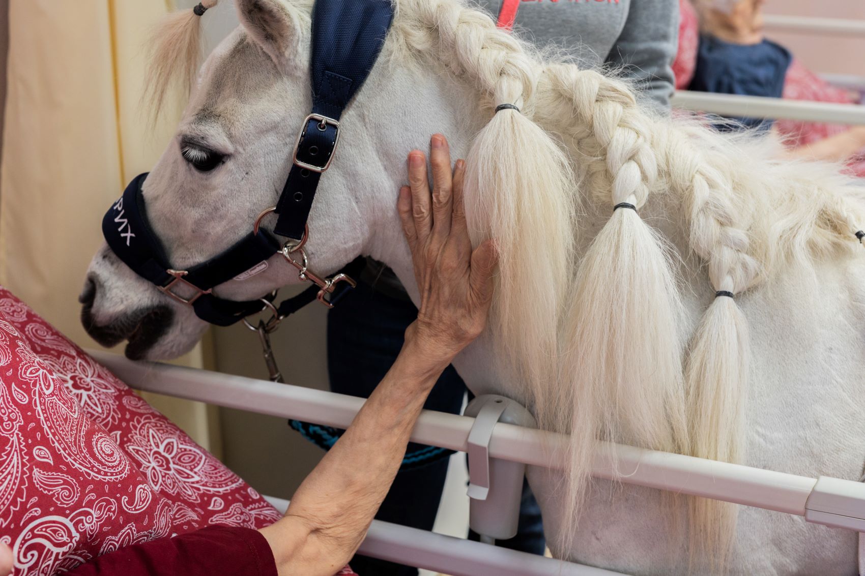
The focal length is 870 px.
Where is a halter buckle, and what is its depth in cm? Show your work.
Position in the image: (321, 127)
Opposite edges: (311, 170), (322, 116)
Size in pixels = √((322 - 311)² + (170 - 116)²) = 55 px
Real size ≈ 4.6 cm
Distance = focal length × real size / size in pixels = 870 × 4.6 / 55 = 72.8 cm
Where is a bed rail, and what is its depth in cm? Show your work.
Position in the image: (500, 445)
Opposite edges: (95, 356), (863, 502)
Size in pixels = √((863 - 95)² + (502 - 356)²) = 782 px
Real size ≈ 67.0 cm
Distance = focal length × real size / size in pixels = 870 × 67.0 / 782 = 74.5 cm
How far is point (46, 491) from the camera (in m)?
0.645
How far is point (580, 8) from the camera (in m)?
0.936
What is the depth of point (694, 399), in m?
0.726
